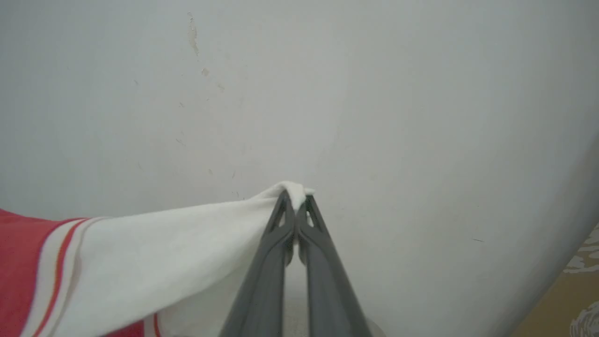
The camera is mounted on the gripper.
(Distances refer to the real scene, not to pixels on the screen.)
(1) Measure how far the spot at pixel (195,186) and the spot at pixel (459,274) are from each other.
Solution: Best guess: 29.1 inches.
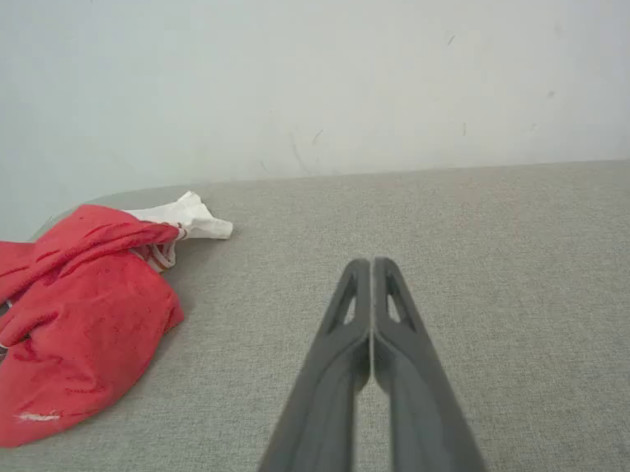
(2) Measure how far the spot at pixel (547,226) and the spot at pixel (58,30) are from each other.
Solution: Best guess: 26.3 inches.
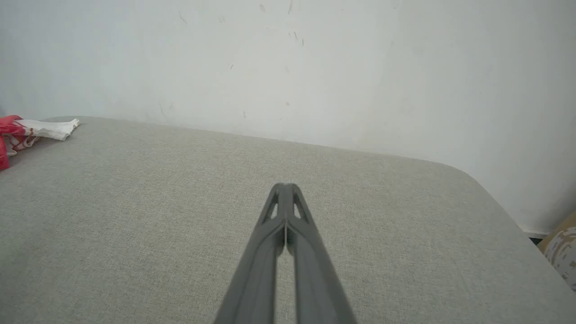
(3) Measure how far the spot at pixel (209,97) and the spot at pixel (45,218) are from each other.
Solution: Best guess: 18.5 inches.
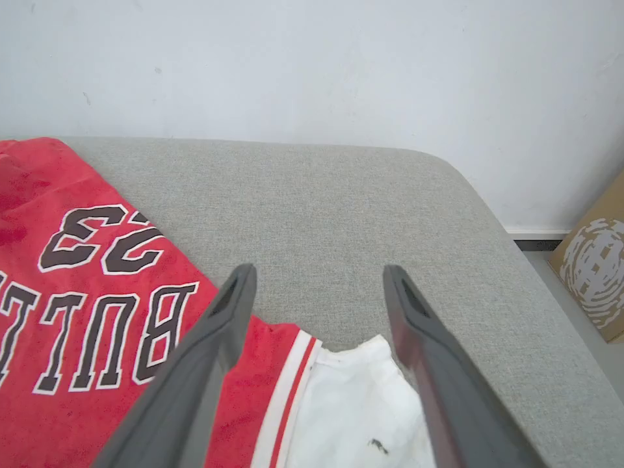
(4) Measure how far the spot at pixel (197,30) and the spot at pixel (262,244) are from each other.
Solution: Best guess: 14.9 inches.
